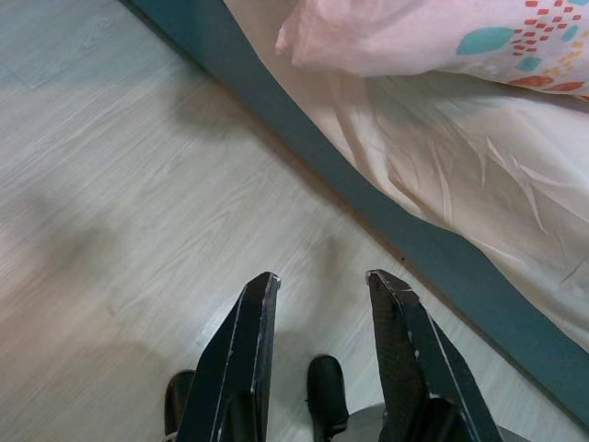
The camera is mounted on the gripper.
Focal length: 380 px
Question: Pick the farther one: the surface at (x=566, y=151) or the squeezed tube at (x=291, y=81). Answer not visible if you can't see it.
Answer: not visible

Question: Find a pale wood floor. Give the pixel, then the depth in m. Answer not visible if you can't see it.
Answer: (x=139, y=184), 0.680 metres

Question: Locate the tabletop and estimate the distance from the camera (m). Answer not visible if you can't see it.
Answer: not visible

